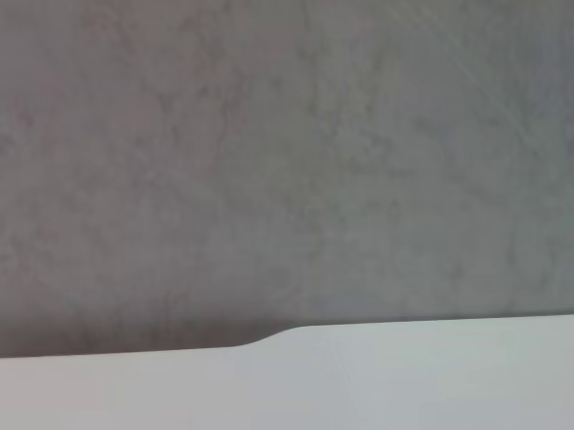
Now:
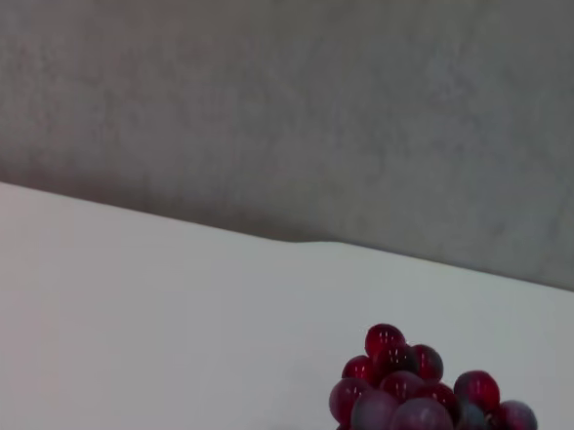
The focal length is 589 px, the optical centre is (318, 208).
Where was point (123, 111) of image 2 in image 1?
[33, 252]
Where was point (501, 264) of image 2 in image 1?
[467, 306]
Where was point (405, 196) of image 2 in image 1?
[352, 263]
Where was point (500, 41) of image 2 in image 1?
[403, 91]
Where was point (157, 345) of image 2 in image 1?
out of view
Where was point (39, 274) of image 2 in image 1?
out of view
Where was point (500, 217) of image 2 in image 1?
[453, 261]
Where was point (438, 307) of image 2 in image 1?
[414, 381]
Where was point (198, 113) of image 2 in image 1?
[113, 234]
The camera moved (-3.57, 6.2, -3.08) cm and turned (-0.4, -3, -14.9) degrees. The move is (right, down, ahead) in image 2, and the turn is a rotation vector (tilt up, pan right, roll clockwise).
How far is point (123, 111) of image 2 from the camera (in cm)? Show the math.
Same point in image 1: (33, 252)
Lens distortion: small
Without the rotation = (33, 252) rotated by (0.4, 3, 14.9) degrees = (69, 178)
Disparity in y = 178 - 111 = 67 px
Pixels from centre = 178 - 208 = -30 px
Depth = (focal length * move down - pixels from centre * move ahead) / disparity = (589 * 6.2 - (-30) * (-3.08)) / 67 = (3651.8 - 92.4) / 67 = 3559.4 / 67 = 53.1 cm
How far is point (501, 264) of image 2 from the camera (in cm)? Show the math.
Same point in image 1: (467, 306)
Lens distortion: small
Without the rotation = (467, 306) rotated by (0.4, 3, 14.9) degrees = (469, 343)
Disparity in y = 343 - 264 = 79 px
Pixels from centre = 343 - 208 = 135 px
Depth = (focal length * move down - pixels from centre * move ahead) / disparity = (589 * 6.2 - 135 * (-3.08)) / 79 = (3651.8 - (-415.8)) / 79 = 4067.6 / 79 = 51.5 cm
